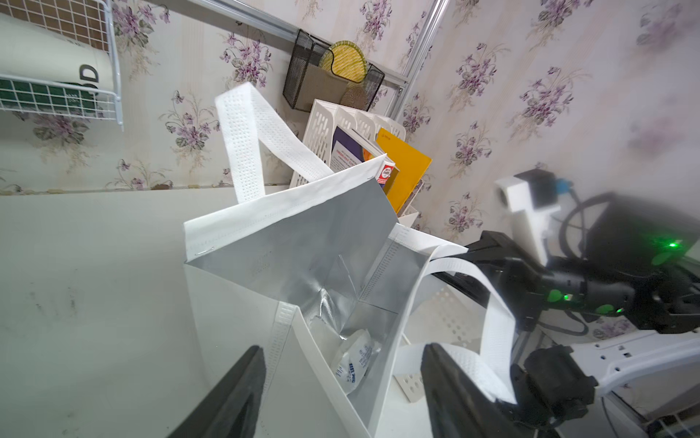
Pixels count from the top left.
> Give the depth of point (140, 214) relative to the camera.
505 millimeters
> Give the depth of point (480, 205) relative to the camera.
811 millimeters
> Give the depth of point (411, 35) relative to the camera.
822 millimeters
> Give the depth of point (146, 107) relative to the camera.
516 millimeters
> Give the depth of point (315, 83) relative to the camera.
605 millimeters
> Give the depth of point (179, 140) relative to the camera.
586 millimeters
